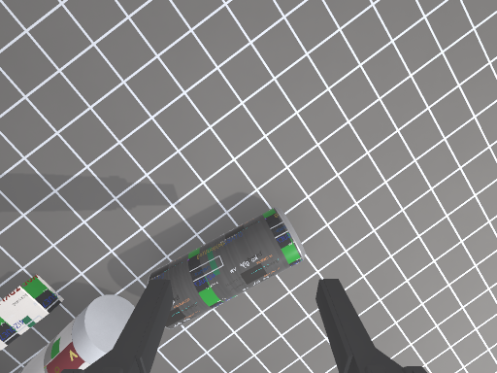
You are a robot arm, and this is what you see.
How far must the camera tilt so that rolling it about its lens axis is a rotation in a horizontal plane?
10°

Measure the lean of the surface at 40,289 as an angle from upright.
0°

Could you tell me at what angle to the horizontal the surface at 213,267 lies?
33°

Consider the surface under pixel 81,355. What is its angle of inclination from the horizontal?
13°

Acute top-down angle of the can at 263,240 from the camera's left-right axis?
27°

